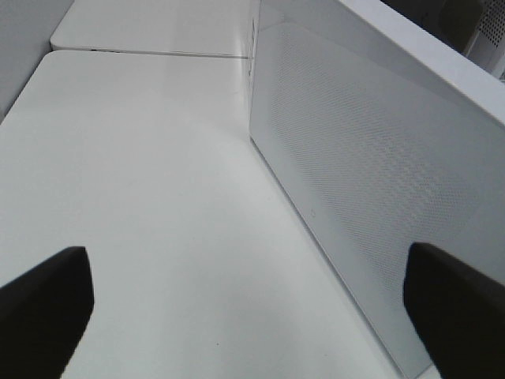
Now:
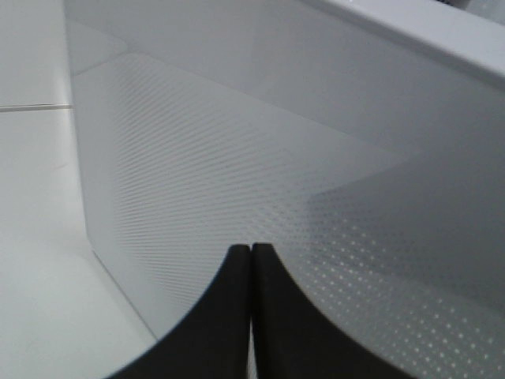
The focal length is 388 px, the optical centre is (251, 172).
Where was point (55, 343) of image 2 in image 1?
[218, 170]
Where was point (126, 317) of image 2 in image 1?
[255, 168]
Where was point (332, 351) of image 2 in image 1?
on the gripper
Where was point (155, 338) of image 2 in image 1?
[269, 180]
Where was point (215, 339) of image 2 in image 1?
on the gripper
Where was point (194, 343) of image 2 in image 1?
on the gripper
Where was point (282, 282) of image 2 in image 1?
on the gripper
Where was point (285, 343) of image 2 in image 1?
on the gripper
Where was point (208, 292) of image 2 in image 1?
on the gripper
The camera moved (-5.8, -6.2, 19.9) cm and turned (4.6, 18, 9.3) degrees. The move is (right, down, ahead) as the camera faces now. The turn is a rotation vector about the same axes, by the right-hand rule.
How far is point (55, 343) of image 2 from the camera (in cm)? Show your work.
Match in image 1: (218, 170)
Lens distortion: small
Without the rotation = (218, 170) rotated by (-4.6, -18, -9.3) degrees = (90, 219)
Shift in y = 219 − 343 = -124 px
Pixels from centre = 219 − 172 = 47 px
Depth = (focal length × move down − pixels from centre × move ahead) ÷ shift = (388 × (-6.2) − 47 × 19.9) ÷ (-124) = (-2405.6 − 935.3) ÷ (-124) = -3340.9 ÷ (-124) = 26.9 cm
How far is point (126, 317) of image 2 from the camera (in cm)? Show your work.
Match in image 1: (255, 168)
Lens distortion: small
Without the rotation = (255, 168) rotated by (-4.6, -18, -9.3) degrees = (132, 210)
Shift in y = 210 − 317 = -107 px
Pixels from centre = 210 − 172 = 38 px
Depth = (focal length × move down − pixels from centre × move ahead) ÷ shift = (388 × (-6.2) − 38 × 19.9) ÷ (-107) = (-2405.6 − 756.2) ÷ (-107) = -3161.8 ÷ (-107) = 29.5 cm
